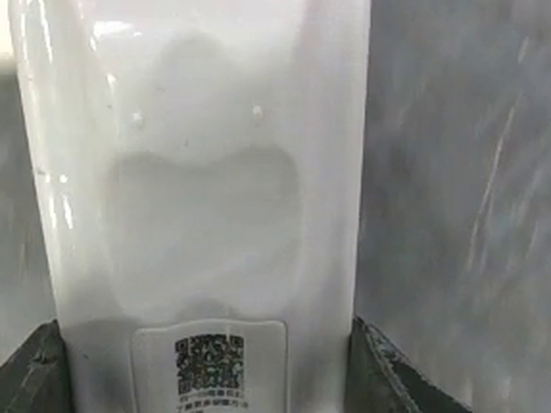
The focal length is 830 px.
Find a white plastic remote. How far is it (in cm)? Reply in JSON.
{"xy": [189, 27], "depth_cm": 10.6}
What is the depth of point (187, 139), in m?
0.113
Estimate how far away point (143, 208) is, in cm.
11.8
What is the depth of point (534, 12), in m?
0.183
